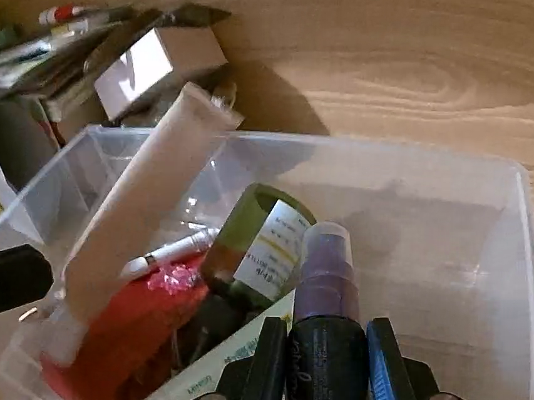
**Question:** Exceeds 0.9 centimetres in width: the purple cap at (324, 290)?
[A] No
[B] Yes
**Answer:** B

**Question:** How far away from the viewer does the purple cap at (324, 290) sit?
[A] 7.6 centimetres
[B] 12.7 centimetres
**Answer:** B

